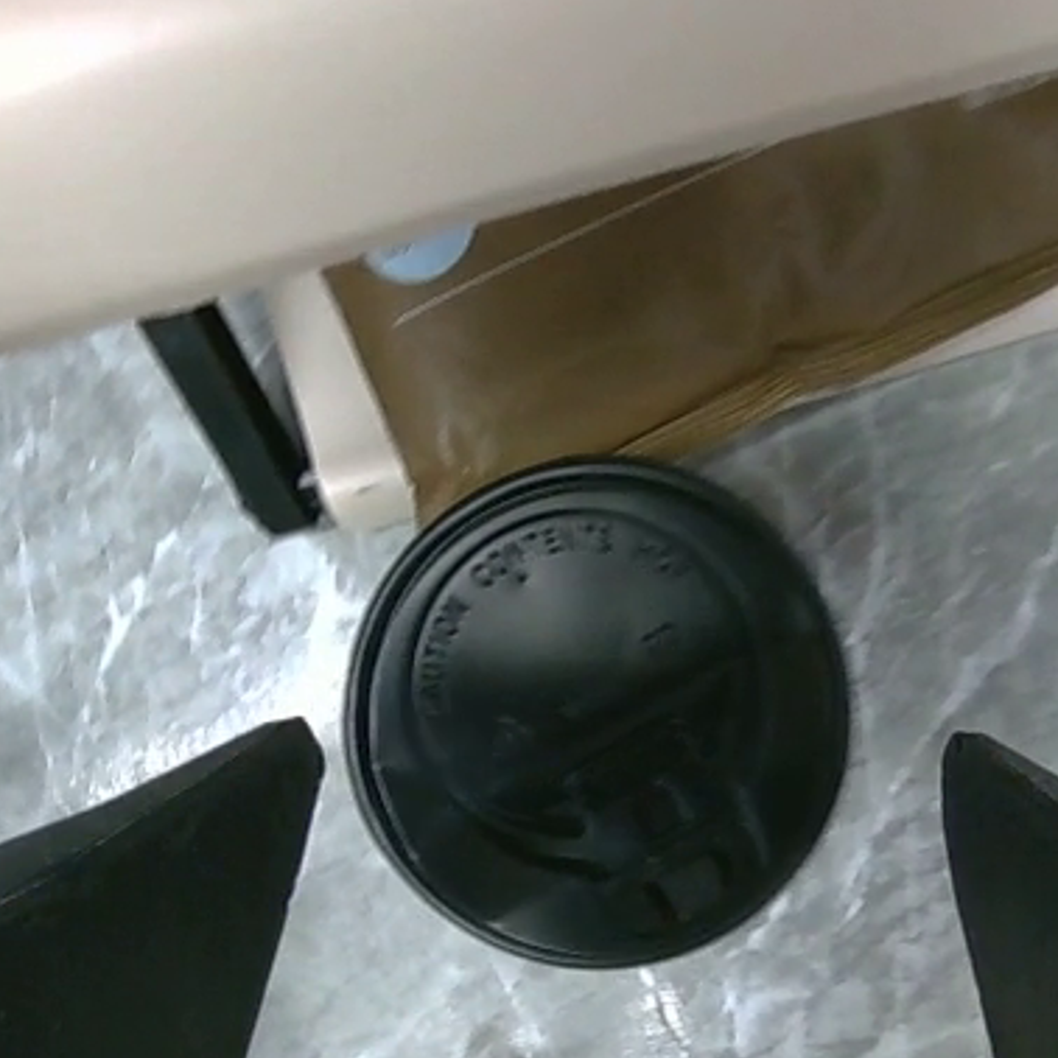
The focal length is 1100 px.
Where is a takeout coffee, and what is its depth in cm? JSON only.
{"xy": [591, 673], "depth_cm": 18.4}
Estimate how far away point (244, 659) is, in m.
0.29
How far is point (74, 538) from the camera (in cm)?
29.1
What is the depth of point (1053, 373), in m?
0.31
